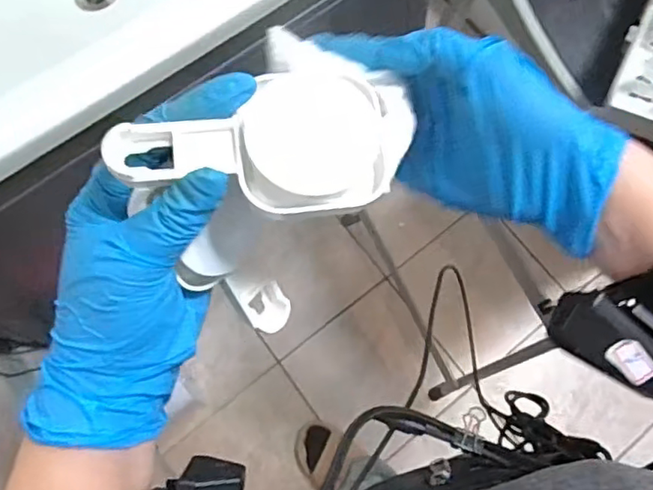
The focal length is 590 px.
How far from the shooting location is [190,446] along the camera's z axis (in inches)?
51.58

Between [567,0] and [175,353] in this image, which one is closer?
[175,353]

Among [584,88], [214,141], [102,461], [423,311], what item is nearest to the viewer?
[214,141]

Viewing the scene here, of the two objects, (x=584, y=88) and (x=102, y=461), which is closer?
(x=102, y=461)

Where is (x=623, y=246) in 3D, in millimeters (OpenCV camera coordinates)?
(143, 1, 272)

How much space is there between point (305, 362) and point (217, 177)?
1.162 meters

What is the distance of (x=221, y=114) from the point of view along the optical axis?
25.0 cm

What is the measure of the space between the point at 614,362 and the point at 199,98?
0.752 feet

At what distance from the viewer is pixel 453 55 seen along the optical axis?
26.7 cm

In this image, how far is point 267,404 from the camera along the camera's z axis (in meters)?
1.348

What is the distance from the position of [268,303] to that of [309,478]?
3.419 ft

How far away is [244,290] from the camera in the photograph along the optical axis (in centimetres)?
32.1

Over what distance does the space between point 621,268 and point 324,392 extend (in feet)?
3.713

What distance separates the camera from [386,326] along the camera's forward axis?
1.360m

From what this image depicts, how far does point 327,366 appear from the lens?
1362 mm

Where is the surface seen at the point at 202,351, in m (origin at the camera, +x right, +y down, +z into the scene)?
(-0.266, 0.227, 1.345)

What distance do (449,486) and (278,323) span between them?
0.159m

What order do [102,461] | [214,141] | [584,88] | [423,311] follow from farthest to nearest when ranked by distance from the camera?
[423,311] > [584,88] > [102,461] > [214,141]

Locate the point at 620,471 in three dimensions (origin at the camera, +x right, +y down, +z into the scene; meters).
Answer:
(0.156, 0.120, 0.311)

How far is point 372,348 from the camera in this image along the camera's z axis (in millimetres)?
1359

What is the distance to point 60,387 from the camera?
272 millimetres

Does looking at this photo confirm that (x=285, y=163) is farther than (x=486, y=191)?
No
